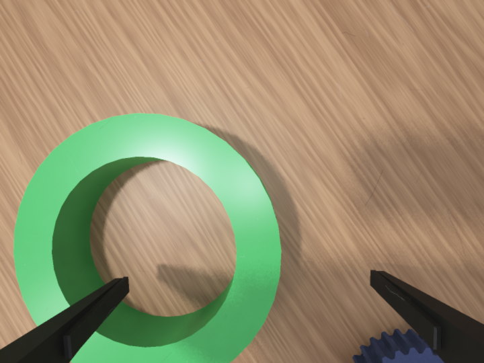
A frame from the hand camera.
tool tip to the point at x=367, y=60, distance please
10.9 cm
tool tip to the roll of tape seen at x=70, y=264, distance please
7.9 cm
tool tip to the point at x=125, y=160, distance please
7.1 cm
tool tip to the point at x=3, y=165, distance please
13.6 cm
